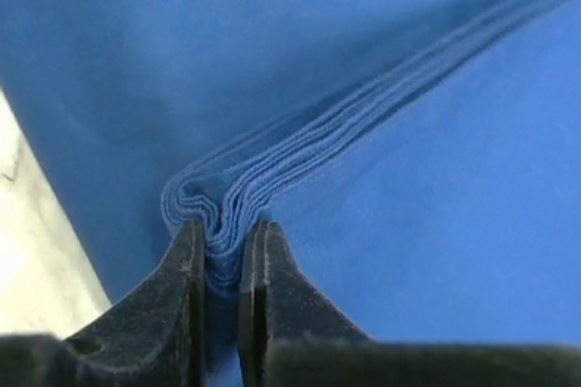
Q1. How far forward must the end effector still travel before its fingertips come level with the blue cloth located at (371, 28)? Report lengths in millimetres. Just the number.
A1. 87

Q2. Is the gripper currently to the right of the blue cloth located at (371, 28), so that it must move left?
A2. No

